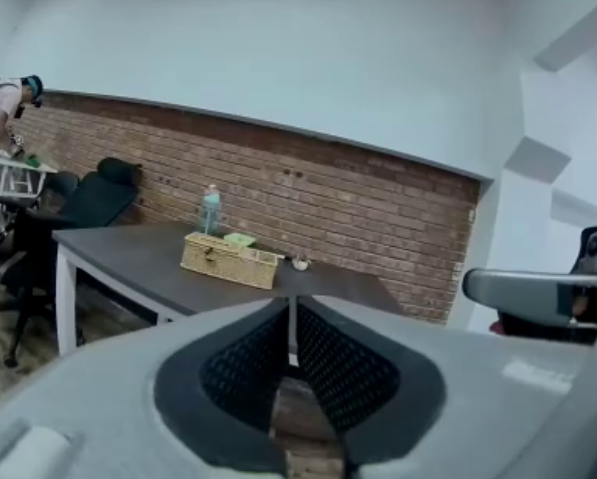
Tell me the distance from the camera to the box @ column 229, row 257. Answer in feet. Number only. 2.5
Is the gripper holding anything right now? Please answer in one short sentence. No, the gripper doesn't appear to be holding anything.
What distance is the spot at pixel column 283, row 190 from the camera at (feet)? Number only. 4.3
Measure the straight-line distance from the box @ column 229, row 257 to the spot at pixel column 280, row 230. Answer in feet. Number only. 2.0
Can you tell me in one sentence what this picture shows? A gripper faces a dark-topped table with a wicker basket and a bottle on it, in a room with a brick-faced lower wall, office chairs and a person off to the left.
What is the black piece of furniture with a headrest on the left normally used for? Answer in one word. Sitting
